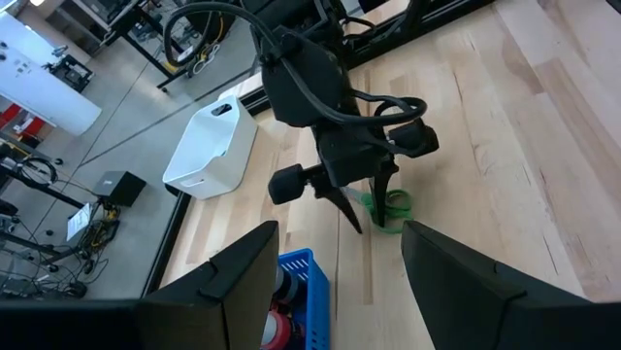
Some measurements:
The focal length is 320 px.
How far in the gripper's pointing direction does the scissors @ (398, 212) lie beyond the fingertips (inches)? 9.4 inches
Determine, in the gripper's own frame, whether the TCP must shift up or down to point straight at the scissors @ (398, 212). Down
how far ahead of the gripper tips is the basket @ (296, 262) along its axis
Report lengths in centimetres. 20.6 centimetres
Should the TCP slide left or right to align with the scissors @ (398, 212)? Right
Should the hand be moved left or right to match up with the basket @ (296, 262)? Left
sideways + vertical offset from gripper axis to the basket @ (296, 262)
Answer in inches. Left: 1.2 inches and down: 6.1 inches
